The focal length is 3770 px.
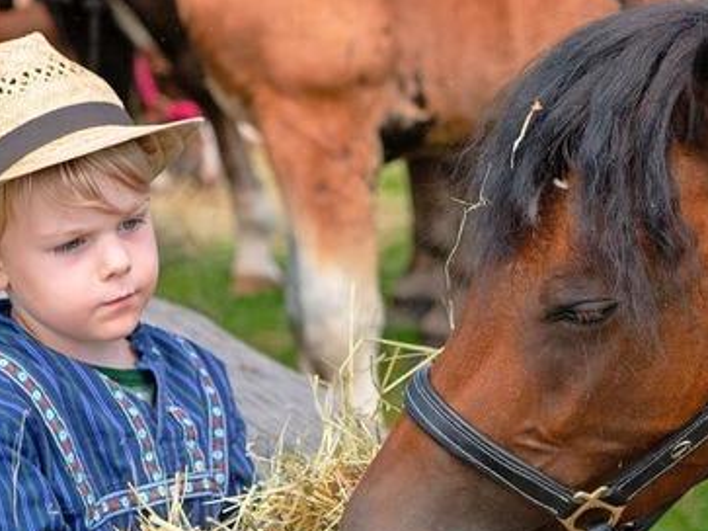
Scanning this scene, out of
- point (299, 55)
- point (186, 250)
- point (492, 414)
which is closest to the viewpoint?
point (492, 414)

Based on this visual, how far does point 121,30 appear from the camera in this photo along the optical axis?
13.9m

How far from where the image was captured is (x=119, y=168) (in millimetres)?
4918

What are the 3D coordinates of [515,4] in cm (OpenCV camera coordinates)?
(44, -70, 1019)

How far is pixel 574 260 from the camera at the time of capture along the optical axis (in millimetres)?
4564

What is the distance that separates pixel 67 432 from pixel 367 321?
4.81 m

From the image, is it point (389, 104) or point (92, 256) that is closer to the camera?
point (92, 256)

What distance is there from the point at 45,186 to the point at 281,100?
213 inches

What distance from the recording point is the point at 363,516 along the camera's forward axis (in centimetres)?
458

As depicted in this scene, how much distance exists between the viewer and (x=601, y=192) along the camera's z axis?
4518mm

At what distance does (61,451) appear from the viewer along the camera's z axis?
15.8 feet

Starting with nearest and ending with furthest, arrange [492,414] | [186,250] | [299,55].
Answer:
1. [492,414]
2. [299,55]
3. [186,250]

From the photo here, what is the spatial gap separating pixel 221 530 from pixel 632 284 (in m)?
0.81

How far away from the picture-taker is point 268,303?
1500cm

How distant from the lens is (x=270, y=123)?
10.3m

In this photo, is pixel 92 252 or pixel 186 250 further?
pixel 186 250

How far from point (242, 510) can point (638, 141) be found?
2.55ft

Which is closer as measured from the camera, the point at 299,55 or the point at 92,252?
the point at 92,252

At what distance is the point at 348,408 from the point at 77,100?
2.17 feet

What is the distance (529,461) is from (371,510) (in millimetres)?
205

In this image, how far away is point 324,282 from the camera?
33.5 ft

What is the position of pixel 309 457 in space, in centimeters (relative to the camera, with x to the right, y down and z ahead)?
(-6, 27, 535)

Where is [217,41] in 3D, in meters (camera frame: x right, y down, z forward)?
(-0.37, -0.61, 10.31)
